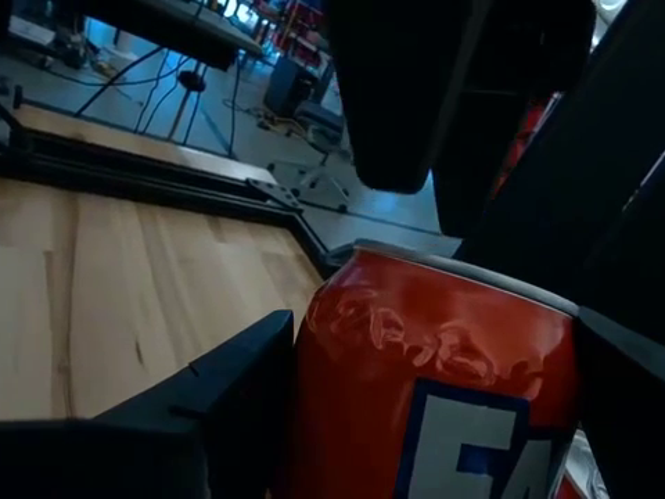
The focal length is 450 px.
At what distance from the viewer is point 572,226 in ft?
4.145

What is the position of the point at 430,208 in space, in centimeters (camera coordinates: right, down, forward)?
(94.3, -39.1, 424.9)

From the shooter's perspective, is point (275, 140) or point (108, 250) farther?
point (275, 140)

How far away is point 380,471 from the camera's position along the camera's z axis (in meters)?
0.077

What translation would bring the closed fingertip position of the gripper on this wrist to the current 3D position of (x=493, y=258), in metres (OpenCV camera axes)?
(0.533, 0.012, 1.388)

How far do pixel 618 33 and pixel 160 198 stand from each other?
1.333 meters

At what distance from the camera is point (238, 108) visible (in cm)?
405.5

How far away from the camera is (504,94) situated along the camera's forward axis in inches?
5.82

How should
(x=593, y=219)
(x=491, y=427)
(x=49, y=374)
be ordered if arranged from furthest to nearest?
(x=593, y=219) > (x=49, y=374) > (x=491, y=427)

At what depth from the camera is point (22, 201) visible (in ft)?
1.288

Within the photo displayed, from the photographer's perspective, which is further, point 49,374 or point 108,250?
point 108,250

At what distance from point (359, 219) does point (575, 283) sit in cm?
205.1

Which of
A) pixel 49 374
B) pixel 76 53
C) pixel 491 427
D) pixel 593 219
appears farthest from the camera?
pixel 76 53

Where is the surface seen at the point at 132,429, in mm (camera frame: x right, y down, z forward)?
(-20, 18, 47)

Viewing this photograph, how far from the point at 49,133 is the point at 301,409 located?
48.4 cm

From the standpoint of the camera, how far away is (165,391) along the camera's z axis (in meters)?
0.068

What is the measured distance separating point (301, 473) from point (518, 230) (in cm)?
147.8

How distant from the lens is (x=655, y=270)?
1071mm

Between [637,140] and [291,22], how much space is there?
3.907 meters

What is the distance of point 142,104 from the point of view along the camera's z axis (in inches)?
129.24

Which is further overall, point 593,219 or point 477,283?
point 593,219

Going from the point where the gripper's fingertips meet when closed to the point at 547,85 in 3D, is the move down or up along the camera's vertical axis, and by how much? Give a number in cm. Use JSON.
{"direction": "up", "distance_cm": 7.6}

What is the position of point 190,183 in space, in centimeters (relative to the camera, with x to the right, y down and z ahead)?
(-16.0, -7.5, 53.0)

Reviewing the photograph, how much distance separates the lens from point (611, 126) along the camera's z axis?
1.184 metres

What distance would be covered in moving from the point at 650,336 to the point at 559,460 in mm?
1276

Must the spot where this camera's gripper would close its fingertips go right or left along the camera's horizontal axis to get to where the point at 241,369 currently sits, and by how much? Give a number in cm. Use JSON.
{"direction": "left", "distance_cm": 3.6}

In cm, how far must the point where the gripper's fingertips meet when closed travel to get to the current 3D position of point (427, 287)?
2.6
